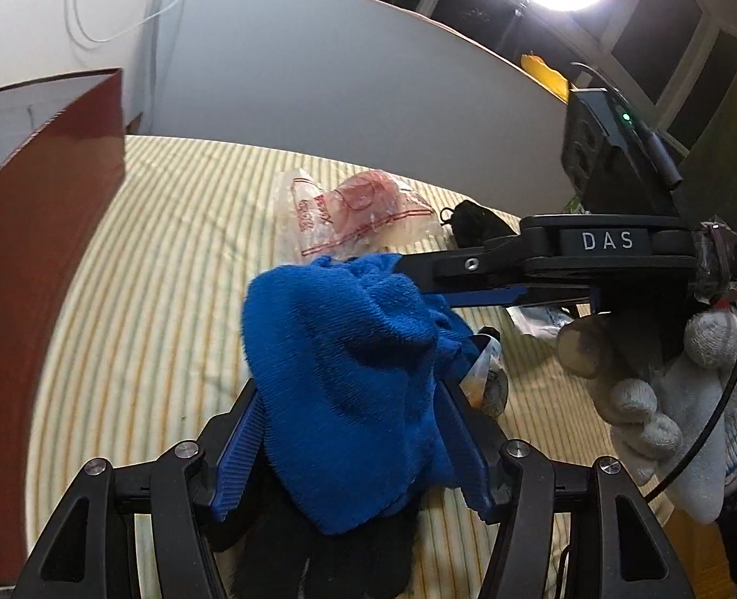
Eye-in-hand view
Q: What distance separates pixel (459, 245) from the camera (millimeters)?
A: About 274 millimeters.
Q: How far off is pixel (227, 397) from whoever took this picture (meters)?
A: About 0.149 meters.
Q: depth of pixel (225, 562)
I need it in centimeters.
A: About 9.9 centimeters.
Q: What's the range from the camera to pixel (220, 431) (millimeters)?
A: About 81 millimeters.
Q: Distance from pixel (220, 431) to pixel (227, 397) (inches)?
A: About 2.9 inches.
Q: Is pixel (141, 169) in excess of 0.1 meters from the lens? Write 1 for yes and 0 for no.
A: 1
